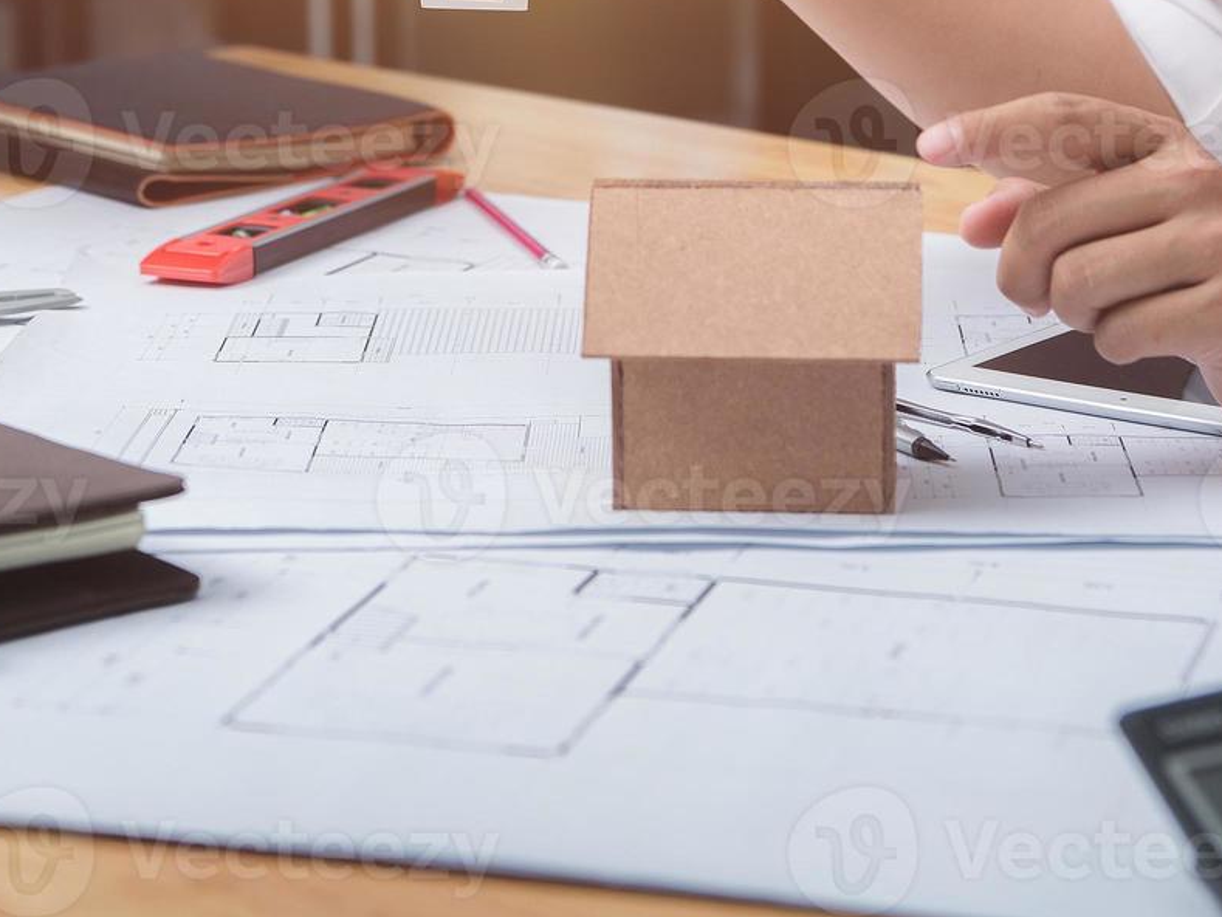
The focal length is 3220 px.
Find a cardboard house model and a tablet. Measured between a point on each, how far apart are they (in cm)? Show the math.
Cardboard house model: at (755, 341), depth ≈ 95.1 cm
Tablet: at (1115, 389), depth ≈ 107.6 cm
Offset across the image ≈ 13.1 cm
Depth offset = 107.6 - 95.1 = 12.5 cm
Total distance = sqrt(offset across the image^2 + depth offset^2) = sqrt(13.1^2 + 12.5^2) = 18.1 cm
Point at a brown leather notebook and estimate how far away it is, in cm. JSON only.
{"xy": [171, 123], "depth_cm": 134.4}
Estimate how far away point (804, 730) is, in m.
0.851
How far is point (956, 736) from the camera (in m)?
0.849
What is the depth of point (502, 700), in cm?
86.4
